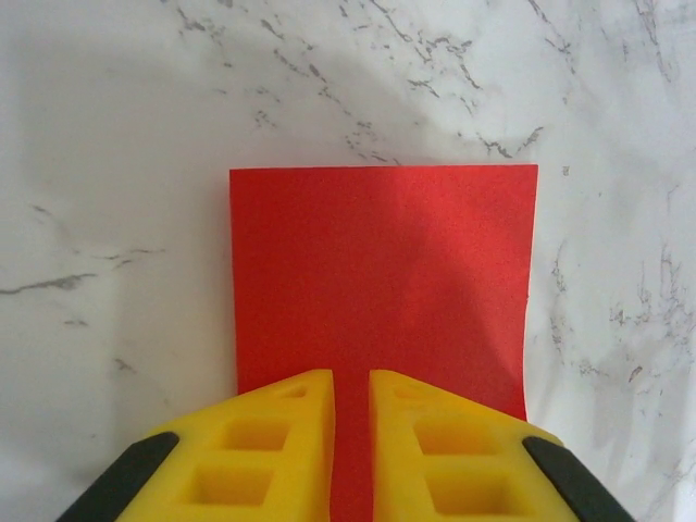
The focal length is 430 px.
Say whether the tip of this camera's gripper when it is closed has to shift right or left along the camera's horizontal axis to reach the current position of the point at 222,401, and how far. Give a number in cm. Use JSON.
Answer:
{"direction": "left", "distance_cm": 2.3}

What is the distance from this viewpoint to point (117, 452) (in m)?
0.07

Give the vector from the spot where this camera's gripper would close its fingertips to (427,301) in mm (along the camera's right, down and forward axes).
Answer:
(20, -19, 12)

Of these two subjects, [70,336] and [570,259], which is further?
[570,259]

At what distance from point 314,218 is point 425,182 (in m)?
0.03

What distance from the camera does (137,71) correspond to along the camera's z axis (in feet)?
0.21

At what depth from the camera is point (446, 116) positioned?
10.3cm

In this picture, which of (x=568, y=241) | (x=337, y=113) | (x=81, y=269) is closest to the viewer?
(x=81, y=269)

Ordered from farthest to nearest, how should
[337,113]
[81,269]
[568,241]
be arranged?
[568,241], [337,113], [81,269]

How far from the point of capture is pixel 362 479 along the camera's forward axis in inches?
4.04

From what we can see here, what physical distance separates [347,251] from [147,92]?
0.05m

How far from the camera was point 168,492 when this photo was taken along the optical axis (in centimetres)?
5.1

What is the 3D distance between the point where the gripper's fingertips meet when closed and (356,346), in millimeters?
10

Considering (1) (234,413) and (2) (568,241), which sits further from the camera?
(2) (568,241)

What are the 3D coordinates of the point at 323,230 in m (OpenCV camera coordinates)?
(-0.005, -0.006, 0.085)

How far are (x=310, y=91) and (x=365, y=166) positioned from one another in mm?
19

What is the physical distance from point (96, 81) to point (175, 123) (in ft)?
0.04

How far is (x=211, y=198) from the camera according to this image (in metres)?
0.07

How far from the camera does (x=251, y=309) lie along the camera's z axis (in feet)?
0.26

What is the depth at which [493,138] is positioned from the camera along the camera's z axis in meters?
0.12

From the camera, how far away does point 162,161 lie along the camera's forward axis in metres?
0.07

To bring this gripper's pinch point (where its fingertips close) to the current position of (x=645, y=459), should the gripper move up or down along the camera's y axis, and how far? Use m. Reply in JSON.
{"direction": "down", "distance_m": 0.083}

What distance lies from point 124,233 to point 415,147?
64 millimetres

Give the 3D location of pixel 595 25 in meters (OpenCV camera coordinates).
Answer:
(0.081, -0.076, 0.138)

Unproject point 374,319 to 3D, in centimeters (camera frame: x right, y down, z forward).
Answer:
(0.6, 1.4, 9.8)

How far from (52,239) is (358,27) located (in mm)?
67

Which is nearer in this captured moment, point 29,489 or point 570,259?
point 29,489
